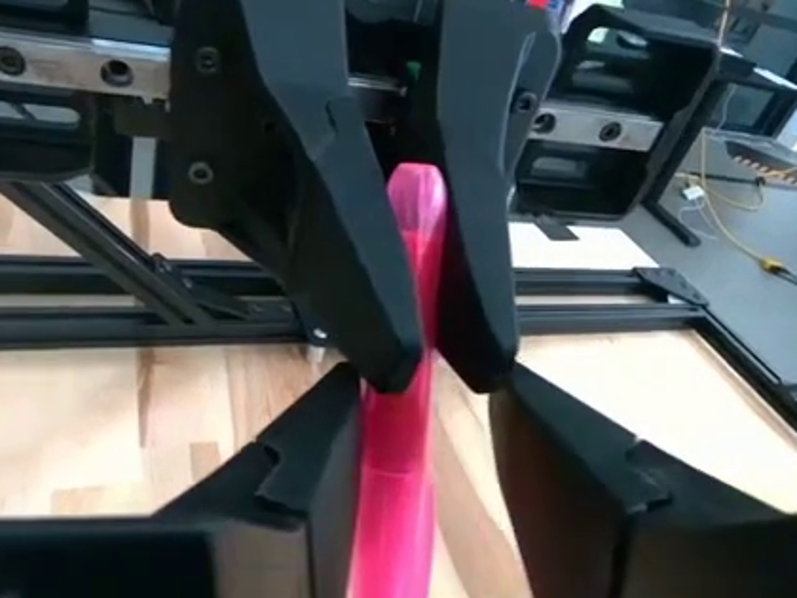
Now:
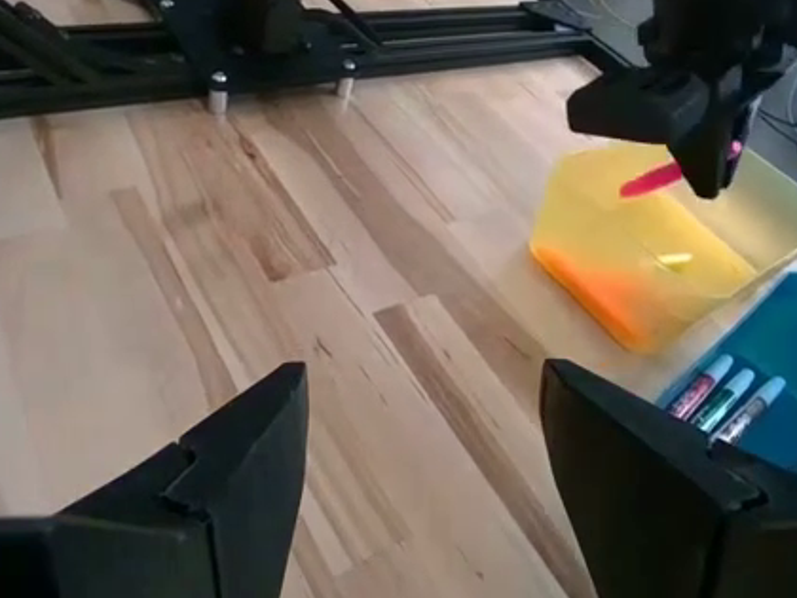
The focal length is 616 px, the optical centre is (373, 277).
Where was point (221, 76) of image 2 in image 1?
[321, 333]
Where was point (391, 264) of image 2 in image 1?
[459, 577]
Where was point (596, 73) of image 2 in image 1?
[711, 351]
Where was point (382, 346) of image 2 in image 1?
out of view
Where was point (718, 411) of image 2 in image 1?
out of view
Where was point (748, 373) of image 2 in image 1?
out of view
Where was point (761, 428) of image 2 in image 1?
out of view
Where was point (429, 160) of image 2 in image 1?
hidden
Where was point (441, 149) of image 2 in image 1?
hidden
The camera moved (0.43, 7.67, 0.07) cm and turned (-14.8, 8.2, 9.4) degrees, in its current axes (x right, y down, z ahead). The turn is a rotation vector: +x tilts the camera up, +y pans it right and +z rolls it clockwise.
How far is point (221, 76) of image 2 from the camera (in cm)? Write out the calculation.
Match in image 1: (321, 333)
Lens distortion: small
With the camera's turn undone = (321, 333) rotated by (14.8, -8.2, -9.4) degrees = (227, 188)
Parallax in y = 188 − 76 = 112 px
Pixels from centre = 188 − 277 = -89 px
Depth = (focal length × move down − pixels from centre × move ahead) ÷ parallax = (616 × 7.67 − (-89) × 0.07) ÷ 112 = (4724.72 − (-6.23)) ÷ 112 = 4730.95 ÷ 112 = 42.2 cm
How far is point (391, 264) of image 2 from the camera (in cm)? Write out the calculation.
Match in image 1: (459, 577)
Lens distortion: small
With the camera's turn undone = (459, 577) rotated by (14.8, -8.2, -9.4) degrees = (398, 387)
Parallax in y = 387 − 264 = 123 px
Pixels from centre = 387 − 277 = 110 px
Depth = (focal length × move down − pixels from centre × move ahead) ÷ parallax = (616 × 7.67 − 110 × 0.07) ÷ 123 = (4724.72 − 7.7) ÷ 123 = 4717.02 ÷ 123 = 38.3 cm
